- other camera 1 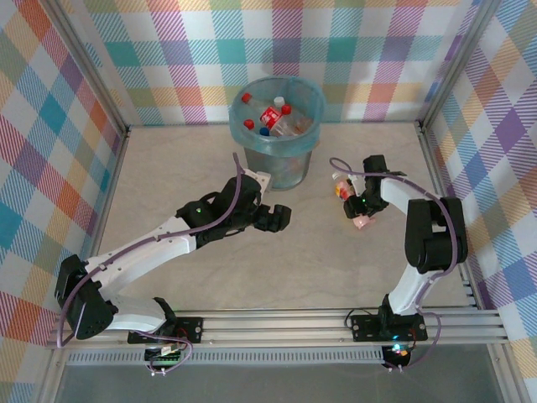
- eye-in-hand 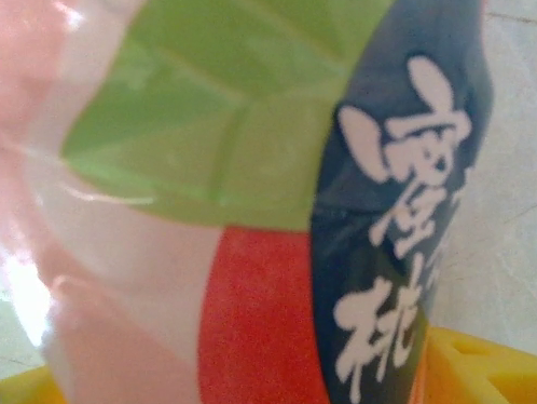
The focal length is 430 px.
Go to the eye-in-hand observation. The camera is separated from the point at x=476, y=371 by 6.8 cm.
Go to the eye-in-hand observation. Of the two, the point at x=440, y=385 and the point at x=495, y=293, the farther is the point at x=495, y=293.
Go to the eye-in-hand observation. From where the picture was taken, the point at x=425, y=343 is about 8.3 cm away.
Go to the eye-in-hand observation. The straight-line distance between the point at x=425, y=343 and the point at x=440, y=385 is 0.9 cm.
